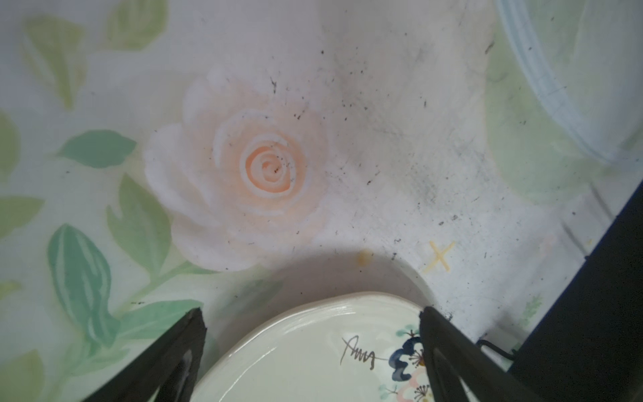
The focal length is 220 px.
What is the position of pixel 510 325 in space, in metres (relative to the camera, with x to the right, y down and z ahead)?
(0.187, 0.117, 0.214)

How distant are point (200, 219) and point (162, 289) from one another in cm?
4.1

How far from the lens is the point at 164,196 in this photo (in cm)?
11.0

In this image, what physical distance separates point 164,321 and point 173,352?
0.07m

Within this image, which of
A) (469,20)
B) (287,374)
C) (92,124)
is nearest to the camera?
(92,124)

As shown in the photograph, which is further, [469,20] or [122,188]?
[469,20]

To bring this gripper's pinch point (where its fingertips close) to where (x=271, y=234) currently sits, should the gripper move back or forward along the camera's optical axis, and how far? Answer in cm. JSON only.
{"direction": "forward", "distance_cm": 3.4}

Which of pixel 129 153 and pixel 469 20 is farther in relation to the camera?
pixel 469 20

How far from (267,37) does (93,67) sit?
0.236ft

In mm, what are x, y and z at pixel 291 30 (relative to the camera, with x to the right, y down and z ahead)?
(-10, -72, 106)

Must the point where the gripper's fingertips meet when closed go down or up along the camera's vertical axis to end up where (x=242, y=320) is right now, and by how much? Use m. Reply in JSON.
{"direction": "down", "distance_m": 0.021}

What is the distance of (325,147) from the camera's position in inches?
4.90

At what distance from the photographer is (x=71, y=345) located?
0.12 metres

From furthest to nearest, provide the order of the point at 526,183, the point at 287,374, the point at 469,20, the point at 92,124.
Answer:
the point at 526,183, the point at 287,374, the point at 469,20, the point at 92,124

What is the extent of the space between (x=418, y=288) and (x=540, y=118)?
0.477ft

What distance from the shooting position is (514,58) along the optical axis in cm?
14.5

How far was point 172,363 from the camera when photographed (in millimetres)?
71

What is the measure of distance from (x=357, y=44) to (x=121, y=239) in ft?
0.49

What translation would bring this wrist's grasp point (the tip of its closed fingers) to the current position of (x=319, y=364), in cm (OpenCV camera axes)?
(0.5, 6.0, 6.2)

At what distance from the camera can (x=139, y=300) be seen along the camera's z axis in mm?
118

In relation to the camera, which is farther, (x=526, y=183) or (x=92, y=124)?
(x=526, y=183)

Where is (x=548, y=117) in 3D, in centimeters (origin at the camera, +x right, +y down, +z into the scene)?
(17.2, -5.2, 16.4)

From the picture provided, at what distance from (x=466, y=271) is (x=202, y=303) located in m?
0.19

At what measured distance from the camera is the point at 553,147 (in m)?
0.17

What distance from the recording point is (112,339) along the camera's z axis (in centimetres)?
12.0

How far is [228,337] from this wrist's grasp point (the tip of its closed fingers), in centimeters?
7.4

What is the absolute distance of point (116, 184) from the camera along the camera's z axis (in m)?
0.10
